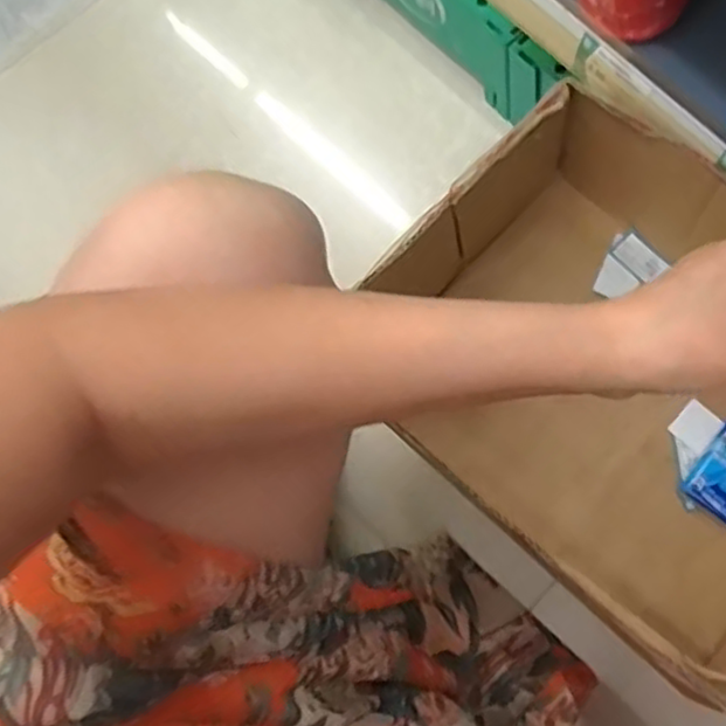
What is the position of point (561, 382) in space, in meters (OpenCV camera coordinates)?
(0.080, 0.008, 0.301)

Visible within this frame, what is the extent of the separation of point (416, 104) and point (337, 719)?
625 millimetres

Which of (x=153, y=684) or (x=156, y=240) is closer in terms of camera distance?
(x=156, y=240)

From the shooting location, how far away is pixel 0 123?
0.924m

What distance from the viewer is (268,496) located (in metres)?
0.397

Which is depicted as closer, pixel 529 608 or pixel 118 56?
pixel 529 608

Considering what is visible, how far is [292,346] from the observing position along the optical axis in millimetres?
297

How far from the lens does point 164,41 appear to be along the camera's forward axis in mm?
900

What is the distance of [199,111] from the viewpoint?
0.891 metres

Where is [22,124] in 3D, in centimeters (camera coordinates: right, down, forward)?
(-34.6, -25.5, 92.3)

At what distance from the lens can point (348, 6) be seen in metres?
0.889

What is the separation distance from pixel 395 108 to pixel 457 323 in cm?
60.2

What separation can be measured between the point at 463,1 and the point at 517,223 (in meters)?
0.238

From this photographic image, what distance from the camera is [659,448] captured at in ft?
1.943

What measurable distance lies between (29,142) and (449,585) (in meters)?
0.647

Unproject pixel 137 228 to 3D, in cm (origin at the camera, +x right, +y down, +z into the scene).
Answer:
(-9.3, -5.9, 36.8)

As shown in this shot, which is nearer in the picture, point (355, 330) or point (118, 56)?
point (355, 330)

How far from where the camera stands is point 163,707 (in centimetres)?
41.5

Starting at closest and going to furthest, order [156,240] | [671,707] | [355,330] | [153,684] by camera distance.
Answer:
[355,330]
[156,240]
[153,684]
[671,707]

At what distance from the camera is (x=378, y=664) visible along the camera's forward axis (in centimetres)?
48.9

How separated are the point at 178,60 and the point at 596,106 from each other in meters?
0.519

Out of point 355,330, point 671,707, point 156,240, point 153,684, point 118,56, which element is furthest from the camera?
point 118,56

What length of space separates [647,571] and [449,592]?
19.2 centimetres
